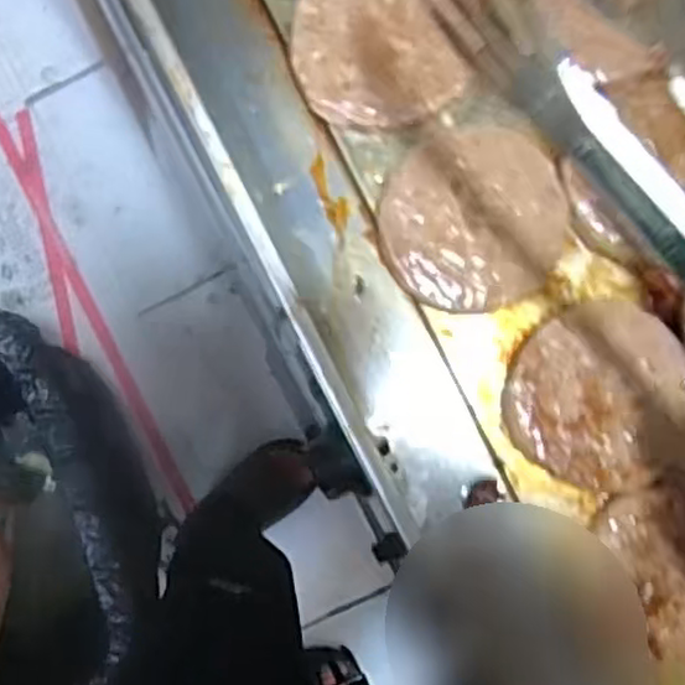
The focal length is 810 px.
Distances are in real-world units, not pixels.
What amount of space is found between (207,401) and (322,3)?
2.946 ft

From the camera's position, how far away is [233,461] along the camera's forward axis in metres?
1.284

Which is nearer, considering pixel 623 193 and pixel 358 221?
pixel 623 193

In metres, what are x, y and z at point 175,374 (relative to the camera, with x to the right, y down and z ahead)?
(-0.273, 0.054, 1.295)

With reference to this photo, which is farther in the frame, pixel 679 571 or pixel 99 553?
pixel 99 553

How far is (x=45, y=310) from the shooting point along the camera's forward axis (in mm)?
1277

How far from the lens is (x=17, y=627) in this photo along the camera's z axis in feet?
2.827

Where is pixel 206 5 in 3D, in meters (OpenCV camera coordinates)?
(-0.080, -0.188, 0.479)

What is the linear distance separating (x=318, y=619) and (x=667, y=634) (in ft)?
2.680

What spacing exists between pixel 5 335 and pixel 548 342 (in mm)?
527

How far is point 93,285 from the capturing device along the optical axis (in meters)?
1.294

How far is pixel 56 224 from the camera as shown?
129.5cm

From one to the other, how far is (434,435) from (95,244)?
0.964 metres

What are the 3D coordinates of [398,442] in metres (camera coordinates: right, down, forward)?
(0.030, 0.059, 0.472)

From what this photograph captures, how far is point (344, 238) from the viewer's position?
0.477 m

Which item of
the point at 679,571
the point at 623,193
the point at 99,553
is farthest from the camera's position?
the point at 99,553

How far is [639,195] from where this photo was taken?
0.941 feet

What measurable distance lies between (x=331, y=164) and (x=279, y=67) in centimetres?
6.1

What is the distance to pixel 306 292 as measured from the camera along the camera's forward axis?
0.473 metres

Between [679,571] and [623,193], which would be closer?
[623,193]

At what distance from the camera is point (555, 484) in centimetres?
47.6

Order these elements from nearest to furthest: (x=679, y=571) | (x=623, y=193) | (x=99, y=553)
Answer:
(x=623, y=193)
(x=679, y=571)
(x=99, y=553)
